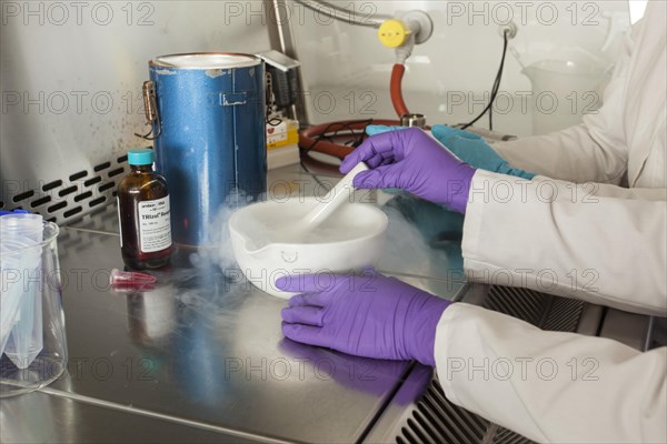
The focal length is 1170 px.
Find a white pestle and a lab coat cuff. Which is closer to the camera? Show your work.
White pestle: at (322, 208), depth ≈ 145.3 cm
Lab coat cuff: at (447, 347), depth ≈ 125.4 cm
Depths: 125.4 < 145.3
Answer: lab coat cuff
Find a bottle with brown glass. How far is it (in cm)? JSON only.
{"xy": [143, 213], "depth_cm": 142.6}
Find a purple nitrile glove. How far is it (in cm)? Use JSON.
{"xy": [362, 314], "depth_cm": 130.2}
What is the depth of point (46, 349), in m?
1.239
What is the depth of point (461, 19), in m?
2.126
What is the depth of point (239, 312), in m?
1.374
